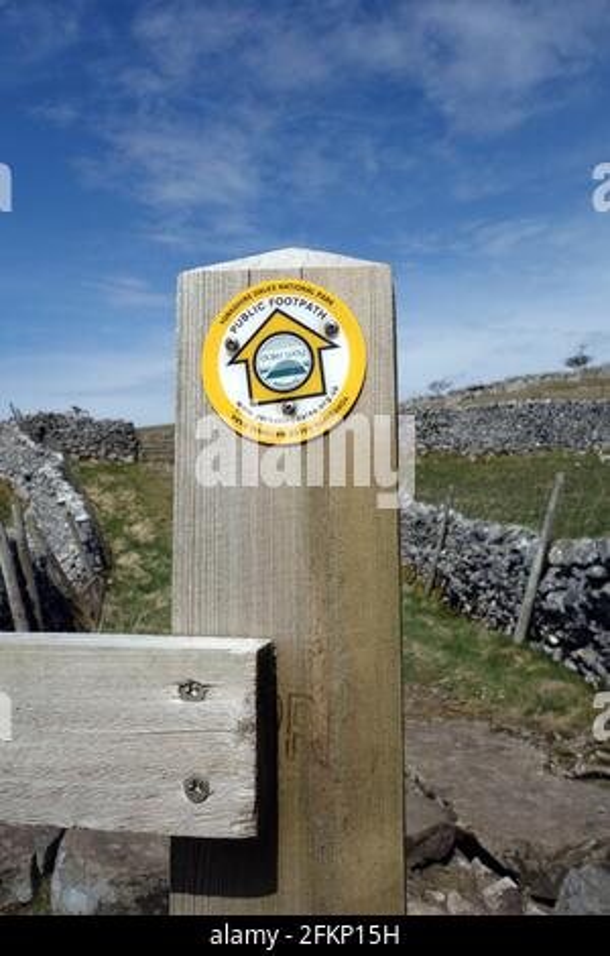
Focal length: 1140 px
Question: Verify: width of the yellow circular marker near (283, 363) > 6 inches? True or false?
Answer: False

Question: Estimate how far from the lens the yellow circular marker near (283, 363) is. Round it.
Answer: Approximately 22 inches

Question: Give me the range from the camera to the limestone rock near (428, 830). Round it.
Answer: Approximately 66 inches

